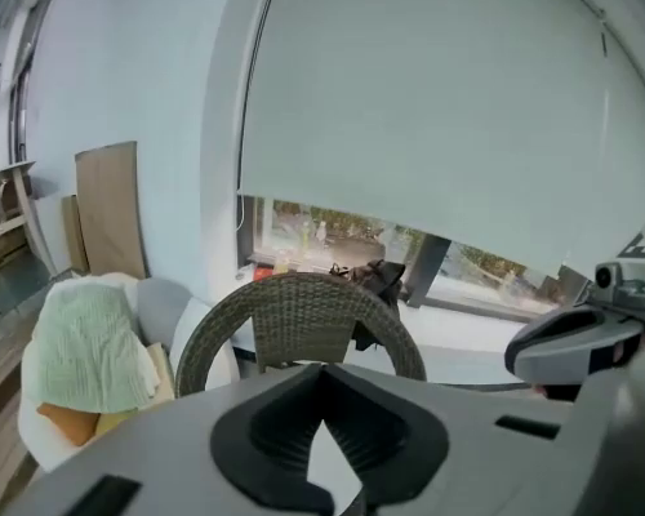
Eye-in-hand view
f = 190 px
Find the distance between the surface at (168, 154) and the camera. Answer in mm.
Around 531 mm
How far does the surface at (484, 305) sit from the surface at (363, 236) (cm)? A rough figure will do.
Around 89 cm
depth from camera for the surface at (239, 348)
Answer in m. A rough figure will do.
Around 0.90 m
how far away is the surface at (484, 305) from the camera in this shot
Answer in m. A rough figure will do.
Around 0.98 m
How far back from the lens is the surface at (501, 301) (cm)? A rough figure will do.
Around 106 cm
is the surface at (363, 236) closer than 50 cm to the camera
Nope
